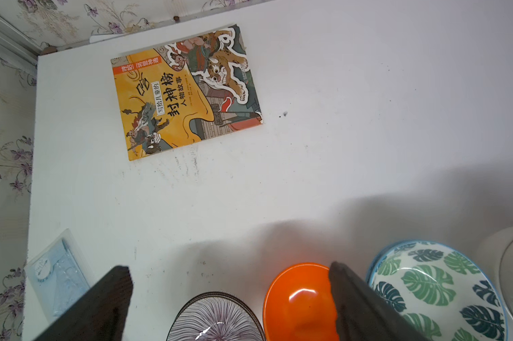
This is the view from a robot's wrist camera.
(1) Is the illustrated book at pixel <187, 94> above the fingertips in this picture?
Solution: yes
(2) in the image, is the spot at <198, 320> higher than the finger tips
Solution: no
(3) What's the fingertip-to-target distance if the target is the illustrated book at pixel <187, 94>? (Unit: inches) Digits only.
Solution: 12.9
